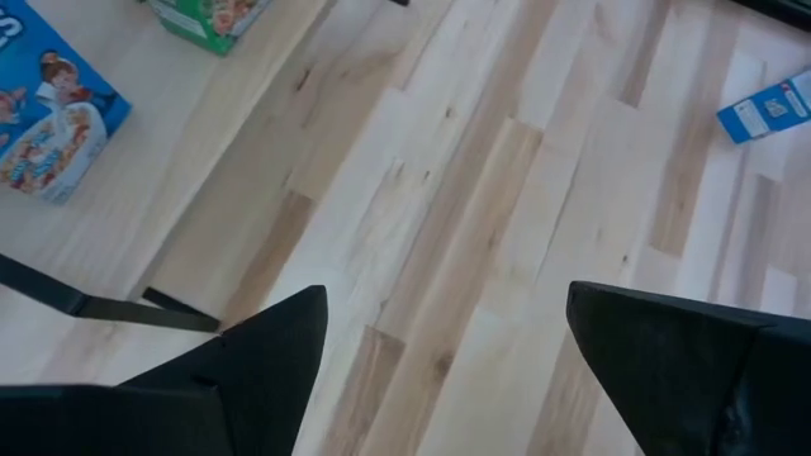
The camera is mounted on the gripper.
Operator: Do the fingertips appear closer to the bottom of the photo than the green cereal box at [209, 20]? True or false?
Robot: true
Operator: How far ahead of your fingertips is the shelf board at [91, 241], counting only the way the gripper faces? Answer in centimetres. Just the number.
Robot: 10.7
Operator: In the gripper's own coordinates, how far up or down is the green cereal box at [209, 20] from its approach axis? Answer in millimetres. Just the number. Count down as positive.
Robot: -89
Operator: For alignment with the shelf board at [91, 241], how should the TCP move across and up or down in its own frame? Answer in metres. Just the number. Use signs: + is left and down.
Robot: [0.182, 0.024]
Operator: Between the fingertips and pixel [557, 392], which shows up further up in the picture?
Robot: the fingertips
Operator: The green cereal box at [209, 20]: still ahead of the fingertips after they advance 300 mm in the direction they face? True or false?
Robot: false
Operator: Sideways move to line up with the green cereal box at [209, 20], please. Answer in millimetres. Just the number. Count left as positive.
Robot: 124
